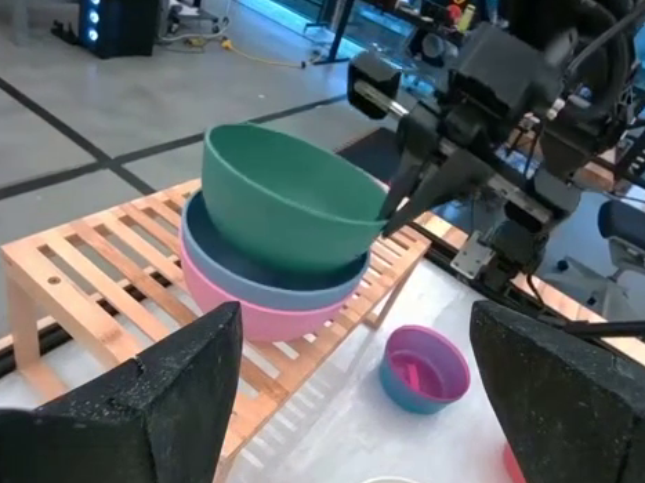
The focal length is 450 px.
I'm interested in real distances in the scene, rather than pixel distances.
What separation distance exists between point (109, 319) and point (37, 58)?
11.146ft

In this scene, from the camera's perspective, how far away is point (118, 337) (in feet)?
1.068

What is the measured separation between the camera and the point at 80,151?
7.642 feet

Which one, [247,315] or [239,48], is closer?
[247,315]

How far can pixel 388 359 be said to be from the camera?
584mm

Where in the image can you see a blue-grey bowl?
(268, 273)

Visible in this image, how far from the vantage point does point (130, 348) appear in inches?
12.66

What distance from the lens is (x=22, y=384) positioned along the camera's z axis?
445mm

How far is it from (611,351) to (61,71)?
3.361 metres

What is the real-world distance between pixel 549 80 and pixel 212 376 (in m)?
0.286

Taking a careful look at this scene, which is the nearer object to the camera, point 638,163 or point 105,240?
point 105,240

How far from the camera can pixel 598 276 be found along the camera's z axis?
2.753 m

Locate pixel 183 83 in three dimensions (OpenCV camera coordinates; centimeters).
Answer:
(-106.3, -120.4, 339.2)

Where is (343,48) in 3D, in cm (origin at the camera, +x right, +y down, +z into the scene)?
(23.4, -220.0, 511.6)

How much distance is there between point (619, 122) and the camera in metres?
0.521

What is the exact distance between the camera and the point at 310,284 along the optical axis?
33.3cm

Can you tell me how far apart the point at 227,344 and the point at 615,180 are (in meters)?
2.451

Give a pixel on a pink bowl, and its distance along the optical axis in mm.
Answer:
(272,312), 318 mm

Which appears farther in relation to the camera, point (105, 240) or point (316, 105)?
point (316, 105)
